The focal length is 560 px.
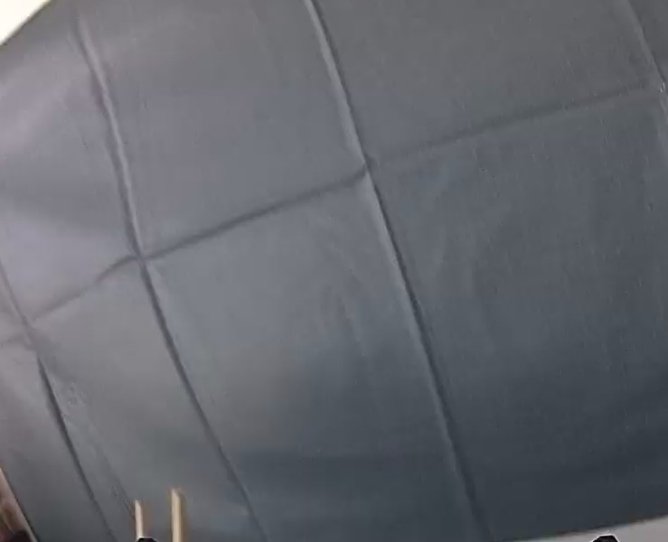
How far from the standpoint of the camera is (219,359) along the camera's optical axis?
445 millimetres

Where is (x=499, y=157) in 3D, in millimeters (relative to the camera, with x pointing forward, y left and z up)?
(354, -107, 78)

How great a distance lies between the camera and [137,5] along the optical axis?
0.434 metres

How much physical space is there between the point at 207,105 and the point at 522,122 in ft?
0.770

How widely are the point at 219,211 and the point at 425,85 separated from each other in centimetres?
18.1

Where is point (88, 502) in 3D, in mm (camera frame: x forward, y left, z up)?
(542, 282, -245)

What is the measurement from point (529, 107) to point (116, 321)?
38.2 centimetres

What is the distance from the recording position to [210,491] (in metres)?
0.474

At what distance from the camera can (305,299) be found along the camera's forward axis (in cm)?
41.3

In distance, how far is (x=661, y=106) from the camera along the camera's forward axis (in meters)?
0.311

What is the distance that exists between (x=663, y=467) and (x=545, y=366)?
0.123 metres

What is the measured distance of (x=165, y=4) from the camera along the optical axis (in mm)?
424

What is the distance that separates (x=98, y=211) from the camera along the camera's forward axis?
1.548 ft

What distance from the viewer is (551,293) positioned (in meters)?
0.352

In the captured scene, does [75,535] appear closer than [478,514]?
No

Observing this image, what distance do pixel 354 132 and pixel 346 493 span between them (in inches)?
11.08

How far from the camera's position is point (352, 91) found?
1.255 ft

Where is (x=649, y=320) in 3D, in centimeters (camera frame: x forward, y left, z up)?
(33.0, -21.0, -2.4)

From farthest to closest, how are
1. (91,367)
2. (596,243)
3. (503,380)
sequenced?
(91,367) > (503,380) > (596,243)

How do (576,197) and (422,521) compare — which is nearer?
(576,197)

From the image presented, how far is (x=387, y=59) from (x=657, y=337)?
26.4cm

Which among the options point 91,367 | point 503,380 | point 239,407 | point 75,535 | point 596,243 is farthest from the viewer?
point 75,535

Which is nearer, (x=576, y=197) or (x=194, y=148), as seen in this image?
(x=576, y=197)
